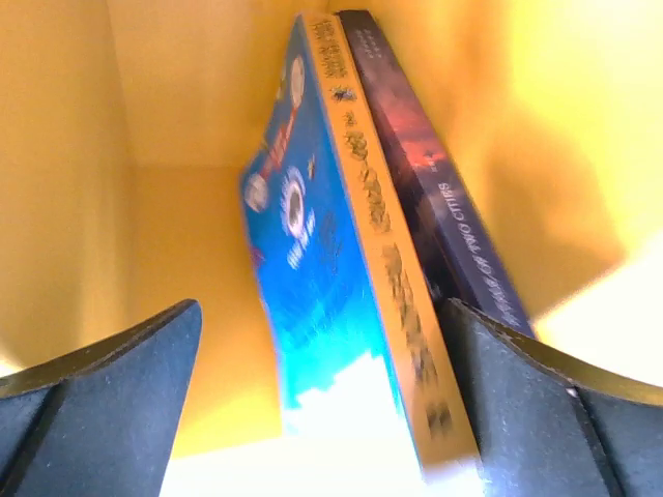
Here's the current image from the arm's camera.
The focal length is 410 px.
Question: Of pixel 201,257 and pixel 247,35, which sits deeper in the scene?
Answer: Pixel 201,257

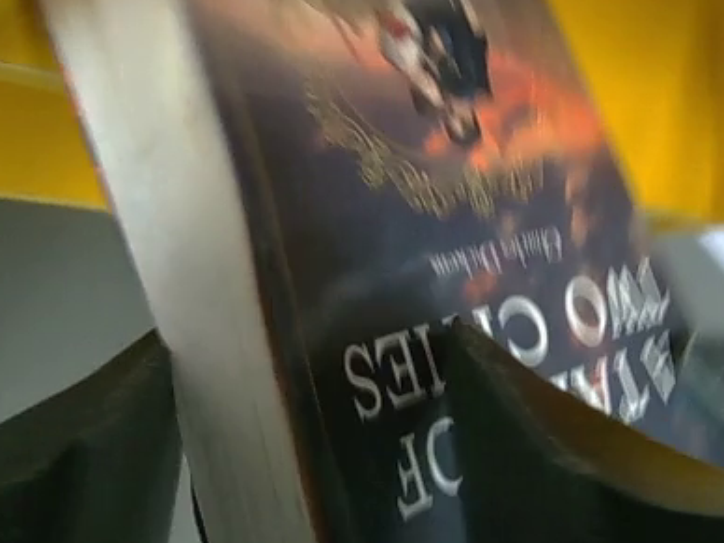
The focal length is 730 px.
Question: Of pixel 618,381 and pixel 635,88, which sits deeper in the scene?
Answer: Pixel 635,88

